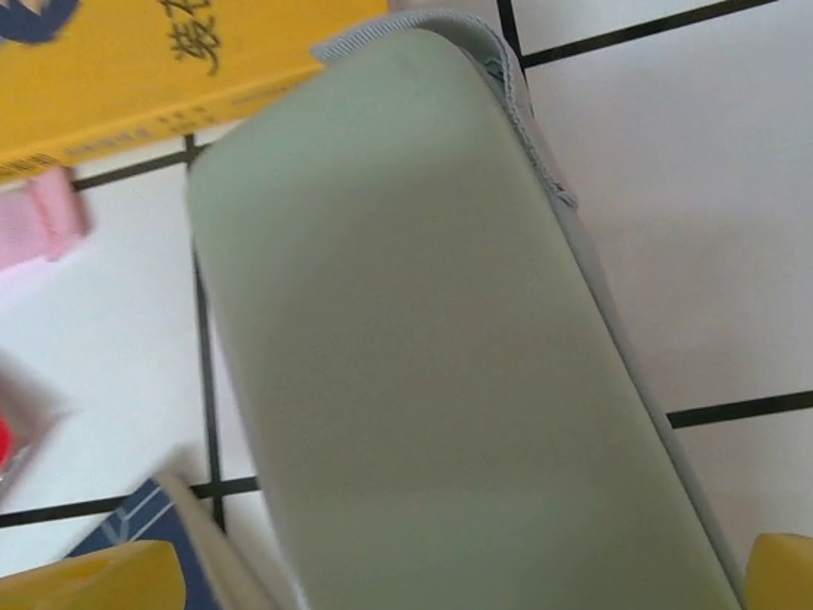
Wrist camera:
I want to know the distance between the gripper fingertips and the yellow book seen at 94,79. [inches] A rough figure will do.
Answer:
Distance is 7 in.
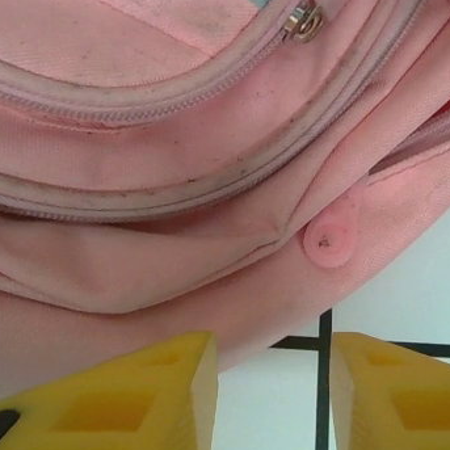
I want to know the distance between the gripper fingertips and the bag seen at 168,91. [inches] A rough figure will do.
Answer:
Distance is 3 in.
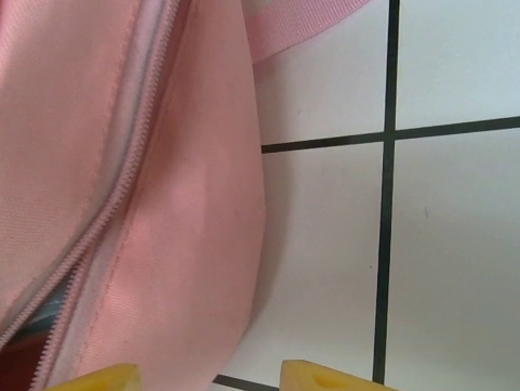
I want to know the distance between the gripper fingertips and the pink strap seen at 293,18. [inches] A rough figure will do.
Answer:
Distance is 7 in.
